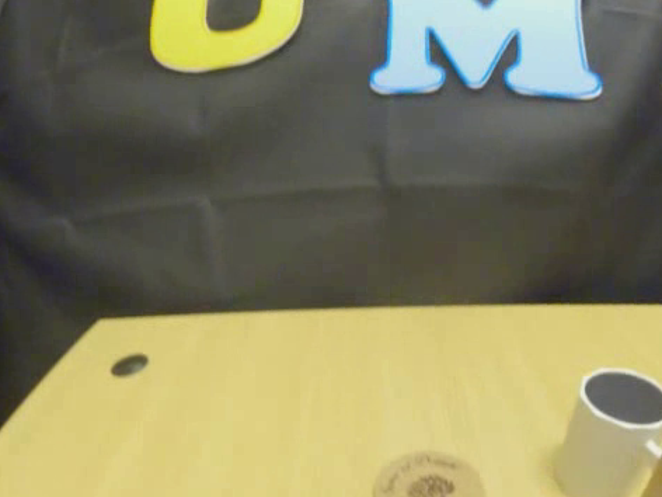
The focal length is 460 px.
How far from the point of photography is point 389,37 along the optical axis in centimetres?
73.0

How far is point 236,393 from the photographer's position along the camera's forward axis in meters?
0.500

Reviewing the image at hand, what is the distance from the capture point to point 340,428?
0.421 meters

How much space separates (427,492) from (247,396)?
10.04 inches

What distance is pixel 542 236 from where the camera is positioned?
77.5 cm

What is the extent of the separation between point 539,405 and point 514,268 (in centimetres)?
41.6

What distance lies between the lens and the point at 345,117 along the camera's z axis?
2.519 feet

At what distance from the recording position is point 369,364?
547 mm

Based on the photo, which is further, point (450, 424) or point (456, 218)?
point (456, 218)

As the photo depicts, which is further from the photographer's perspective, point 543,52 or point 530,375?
point 543,52

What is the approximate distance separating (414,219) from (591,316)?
1.184 feet

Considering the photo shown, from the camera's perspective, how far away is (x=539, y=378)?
482 millimetres

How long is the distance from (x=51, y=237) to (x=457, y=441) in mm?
885

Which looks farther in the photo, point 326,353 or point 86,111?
point 86,111

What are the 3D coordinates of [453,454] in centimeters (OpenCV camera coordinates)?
(11.2, 21.4, 36.3)

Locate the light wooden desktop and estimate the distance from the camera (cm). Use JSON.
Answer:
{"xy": [190, 454], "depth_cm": 39.1}

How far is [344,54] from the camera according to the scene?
29.33 inches

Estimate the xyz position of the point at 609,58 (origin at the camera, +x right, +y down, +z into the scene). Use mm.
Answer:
(477, -453, 665)
